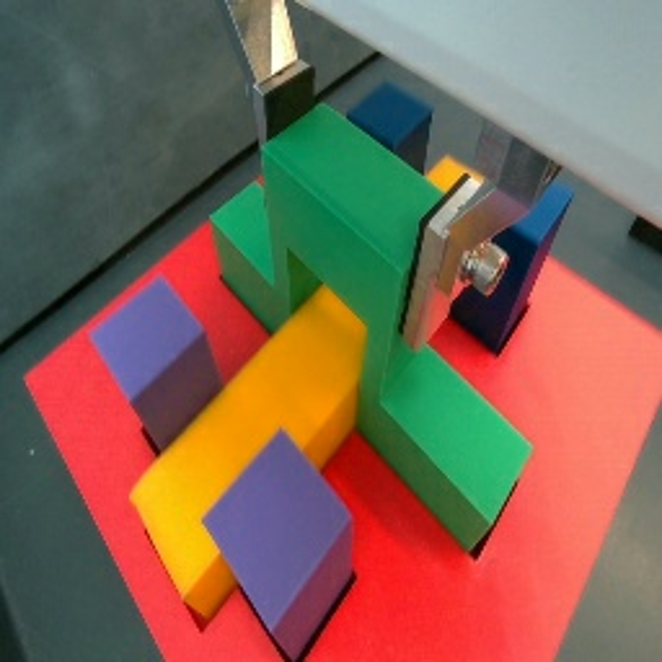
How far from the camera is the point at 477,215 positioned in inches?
3.86

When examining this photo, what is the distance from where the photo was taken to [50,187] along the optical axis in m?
0.284

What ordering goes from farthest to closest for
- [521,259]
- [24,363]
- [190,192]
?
[190,192] → [24,363] → [521,259]

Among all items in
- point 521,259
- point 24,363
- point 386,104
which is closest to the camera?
point 521,259

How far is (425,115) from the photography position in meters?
0.192

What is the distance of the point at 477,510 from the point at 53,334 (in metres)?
0.285

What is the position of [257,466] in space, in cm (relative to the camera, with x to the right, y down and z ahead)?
(-1.9, 2.9, 11.7)

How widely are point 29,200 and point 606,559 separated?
387 mm

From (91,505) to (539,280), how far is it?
0.757 feet

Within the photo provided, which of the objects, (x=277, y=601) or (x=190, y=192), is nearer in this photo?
(x=277, y=601)

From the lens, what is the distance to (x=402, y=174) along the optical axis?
0.135m

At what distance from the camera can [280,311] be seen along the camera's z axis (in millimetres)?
188

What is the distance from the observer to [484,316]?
0.188 metres

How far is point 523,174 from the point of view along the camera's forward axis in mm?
88

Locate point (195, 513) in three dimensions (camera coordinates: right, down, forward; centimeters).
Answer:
(-4.4, 4.6, 13.8)

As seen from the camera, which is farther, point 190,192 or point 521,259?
point 190,192

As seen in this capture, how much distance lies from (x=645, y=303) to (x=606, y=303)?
97mm

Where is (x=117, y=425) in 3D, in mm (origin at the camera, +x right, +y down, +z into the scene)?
(-95, 32, 186)

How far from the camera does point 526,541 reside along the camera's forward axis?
0.515 ft

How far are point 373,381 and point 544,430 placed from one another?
84 mm

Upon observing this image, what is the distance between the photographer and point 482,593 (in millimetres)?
150

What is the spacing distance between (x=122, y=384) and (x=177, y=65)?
0.266 metres

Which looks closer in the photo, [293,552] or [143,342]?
[293,552]
